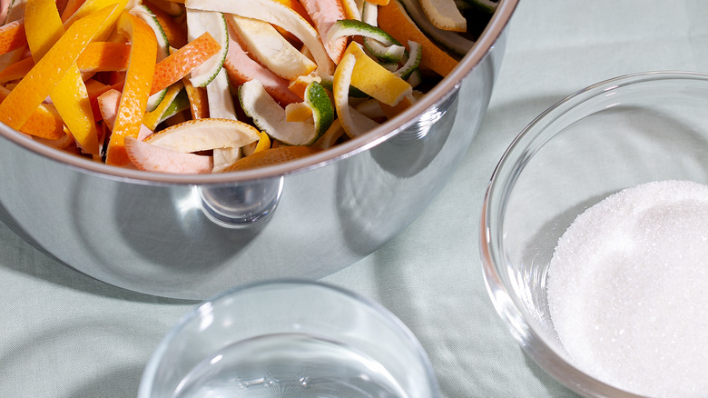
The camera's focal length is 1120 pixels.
Input: How far off is the yellow citrus peel at pixel (133, 86) from whoever took this picture, in inches? No need to be exact. Reply in plain English.
Output: Looks like 18 inches.
